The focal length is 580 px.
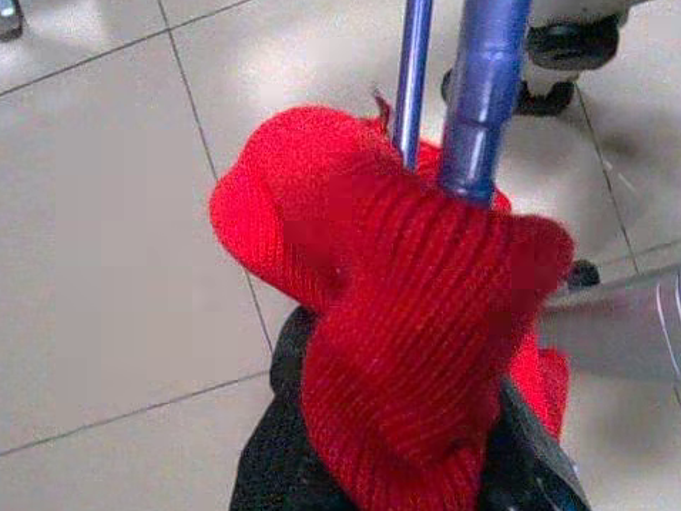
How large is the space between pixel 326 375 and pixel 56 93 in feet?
3.217

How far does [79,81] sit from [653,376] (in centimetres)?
87.0

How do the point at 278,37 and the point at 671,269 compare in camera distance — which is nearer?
the point at 671,269

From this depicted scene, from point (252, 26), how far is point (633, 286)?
689 millimetres

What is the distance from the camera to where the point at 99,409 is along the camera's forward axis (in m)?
0.866

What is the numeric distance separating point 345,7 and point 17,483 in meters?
0.890

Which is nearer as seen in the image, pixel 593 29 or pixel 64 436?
pixel 593 29

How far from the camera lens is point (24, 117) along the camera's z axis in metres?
0.897

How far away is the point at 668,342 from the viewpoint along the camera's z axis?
0.349 metres

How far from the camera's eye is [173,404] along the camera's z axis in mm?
860

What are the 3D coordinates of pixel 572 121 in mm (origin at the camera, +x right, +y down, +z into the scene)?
(316, -182, 799)

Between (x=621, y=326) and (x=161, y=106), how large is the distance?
2.390ft

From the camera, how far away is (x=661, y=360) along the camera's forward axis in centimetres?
35.8

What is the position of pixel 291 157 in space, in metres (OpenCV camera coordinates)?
(-0.007, -0.013, 0.077)

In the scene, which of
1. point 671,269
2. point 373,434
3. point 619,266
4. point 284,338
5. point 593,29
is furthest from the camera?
point 619,266

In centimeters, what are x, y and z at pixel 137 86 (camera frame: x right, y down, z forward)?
(-30.9, -25.7, 88.3)

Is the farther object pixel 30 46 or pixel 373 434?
pixel 30 46

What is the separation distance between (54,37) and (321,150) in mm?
986

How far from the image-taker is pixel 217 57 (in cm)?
87.5

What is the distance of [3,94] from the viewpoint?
0.901m

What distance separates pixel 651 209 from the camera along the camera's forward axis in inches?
30.94

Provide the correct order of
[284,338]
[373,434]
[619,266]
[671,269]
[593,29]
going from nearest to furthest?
[373,434], [284,338], [671,269], [593,29], [619,266]

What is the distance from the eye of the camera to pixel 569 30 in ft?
1.613
